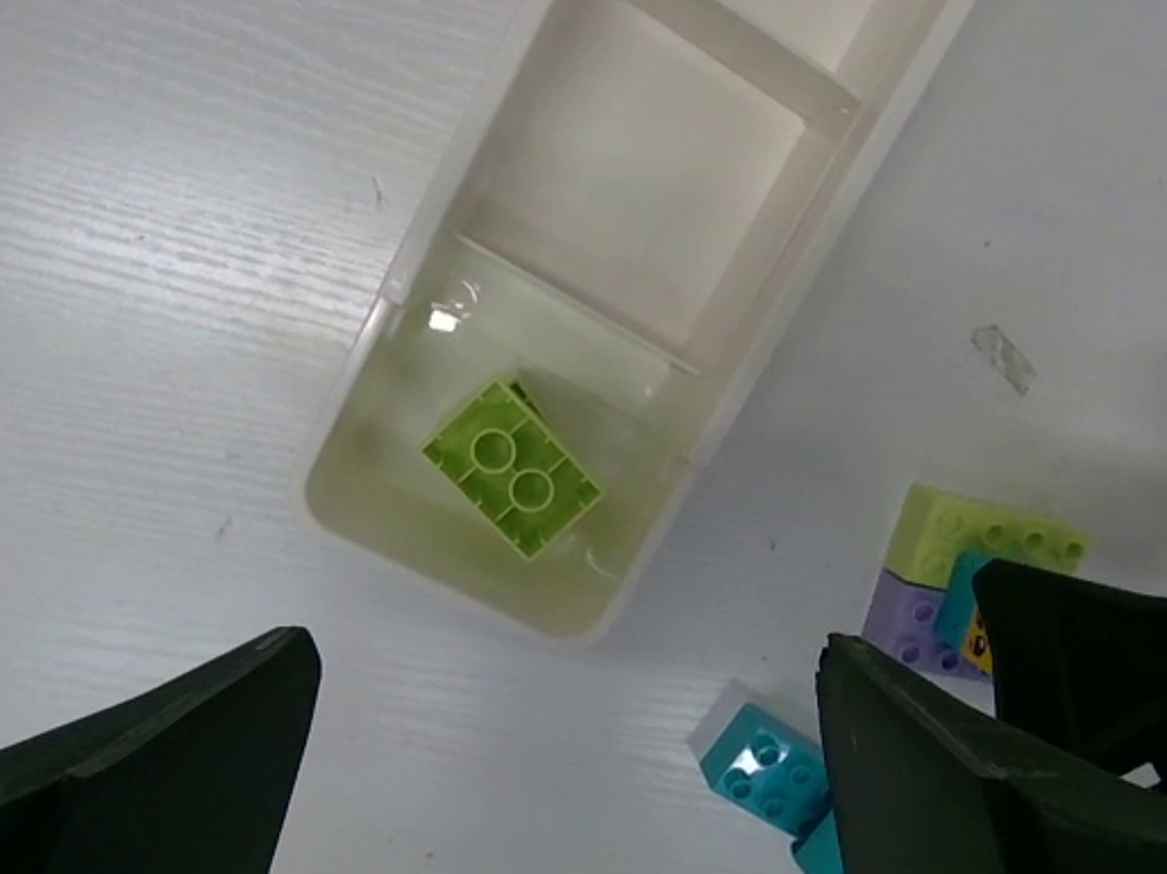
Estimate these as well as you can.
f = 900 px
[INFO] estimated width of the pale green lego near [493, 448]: 0.030m
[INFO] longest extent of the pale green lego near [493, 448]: 0.046m
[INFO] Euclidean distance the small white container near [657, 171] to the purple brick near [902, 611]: 0.173m
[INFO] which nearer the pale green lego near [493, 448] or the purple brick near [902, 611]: The pale green lego
